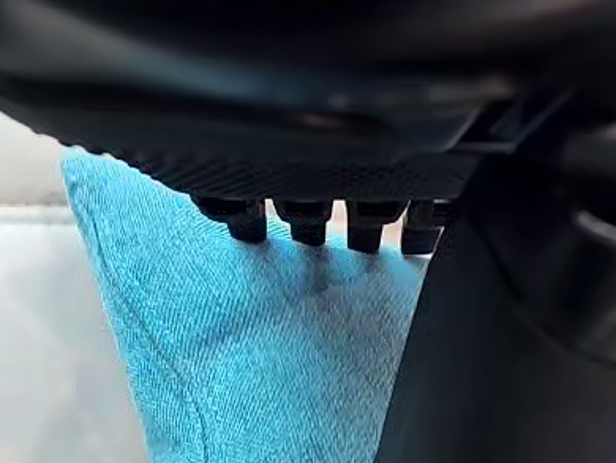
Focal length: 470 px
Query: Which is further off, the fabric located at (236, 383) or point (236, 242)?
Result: point (236, 242)
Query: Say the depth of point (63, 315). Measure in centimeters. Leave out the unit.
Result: 24.9
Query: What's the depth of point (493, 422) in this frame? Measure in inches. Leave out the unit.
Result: 1.9
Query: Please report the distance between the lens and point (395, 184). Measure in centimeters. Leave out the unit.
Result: 7.0
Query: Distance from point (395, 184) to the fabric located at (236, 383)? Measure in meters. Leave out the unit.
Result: 0.091
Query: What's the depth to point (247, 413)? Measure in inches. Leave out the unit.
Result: 5.2
